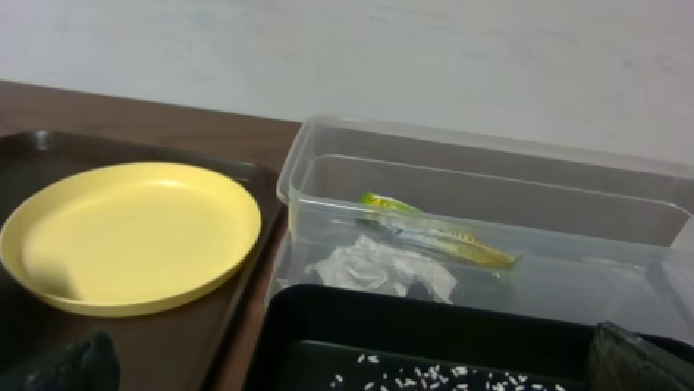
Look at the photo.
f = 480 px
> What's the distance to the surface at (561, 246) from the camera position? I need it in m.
About 0.298m.
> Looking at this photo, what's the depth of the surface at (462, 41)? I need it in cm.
I'd estimate 54.3cm.
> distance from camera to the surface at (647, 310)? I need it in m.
Roughly 0.334m from the viewpoint.
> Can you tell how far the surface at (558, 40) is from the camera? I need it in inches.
Roughly 20.9in from the viewpoint.
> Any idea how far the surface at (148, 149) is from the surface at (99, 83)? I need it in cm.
They're about 20.3cm apart.
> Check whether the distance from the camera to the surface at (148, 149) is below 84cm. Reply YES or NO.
YES.
